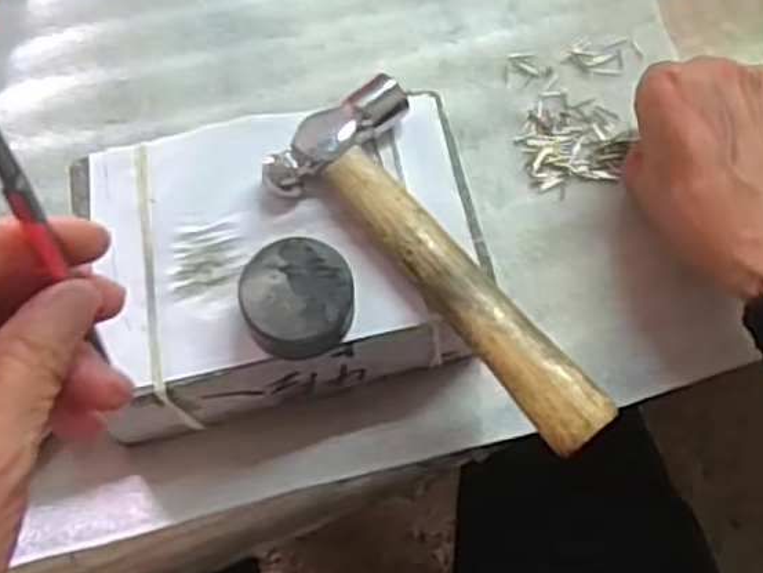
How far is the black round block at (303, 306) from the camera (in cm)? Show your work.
Opposite edges: (296, 236), (296, 360)
Physical size ≈ 4.2 cm
Apparent size = 360 - 236 = 124 px
Focal length ≈ 890 px
Depth = focal length · physical size / apparent size = 890 · 4.2 / 124 = 30.1 cm
